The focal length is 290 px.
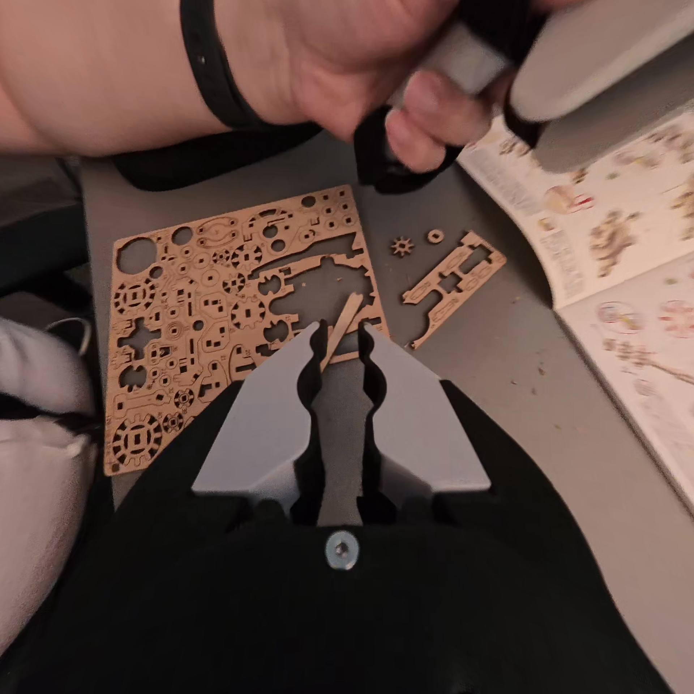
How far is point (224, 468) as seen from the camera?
0.222ft

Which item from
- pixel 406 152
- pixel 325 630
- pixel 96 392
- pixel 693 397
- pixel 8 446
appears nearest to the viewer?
pixel 325 630

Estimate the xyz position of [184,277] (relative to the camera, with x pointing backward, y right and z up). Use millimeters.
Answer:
(-204, -114, 49)

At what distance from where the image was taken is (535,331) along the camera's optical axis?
0.174m

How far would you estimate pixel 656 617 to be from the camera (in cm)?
13.4

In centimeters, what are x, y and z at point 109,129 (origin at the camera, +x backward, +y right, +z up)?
(-19.4, -15.9, 14.5)

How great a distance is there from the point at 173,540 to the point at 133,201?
0.879ft

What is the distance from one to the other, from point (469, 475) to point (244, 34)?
0.191m

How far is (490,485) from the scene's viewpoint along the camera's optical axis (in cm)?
6.4

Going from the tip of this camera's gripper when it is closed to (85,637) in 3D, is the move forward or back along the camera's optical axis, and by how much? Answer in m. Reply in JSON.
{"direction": "back", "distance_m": 0.109}

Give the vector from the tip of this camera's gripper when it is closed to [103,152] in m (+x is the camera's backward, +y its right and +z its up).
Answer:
(-0.065, -0.181, 0.132)

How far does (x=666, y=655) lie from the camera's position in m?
0.131

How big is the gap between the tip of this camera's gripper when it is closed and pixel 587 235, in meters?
0.152

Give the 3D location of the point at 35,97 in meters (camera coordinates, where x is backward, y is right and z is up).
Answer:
(-0.187, -0.200, 0.160)

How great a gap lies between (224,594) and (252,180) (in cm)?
25.1

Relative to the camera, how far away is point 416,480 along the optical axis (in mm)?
65

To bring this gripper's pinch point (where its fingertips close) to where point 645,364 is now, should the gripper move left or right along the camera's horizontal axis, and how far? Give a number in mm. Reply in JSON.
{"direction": "right", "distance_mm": 167}

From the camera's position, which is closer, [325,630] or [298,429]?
[325,630]

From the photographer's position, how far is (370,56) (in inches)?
4.38

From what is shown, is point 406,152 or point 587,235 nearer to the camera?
point 406,152

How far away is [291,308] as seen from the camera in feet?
0.634

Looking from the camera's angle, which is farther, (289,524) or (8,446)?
(8,446)

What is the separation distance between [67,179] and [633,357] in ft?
5.859

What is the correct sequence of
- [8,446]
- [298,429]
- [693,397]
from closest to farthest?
[298,429] → [693,397] → [8,446]

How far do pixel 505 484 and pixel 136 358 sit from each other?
8.55 inches

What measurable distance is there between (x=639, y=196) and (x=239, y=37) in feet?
0.751

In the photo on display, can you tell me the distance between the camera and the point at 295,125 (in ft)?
0.715
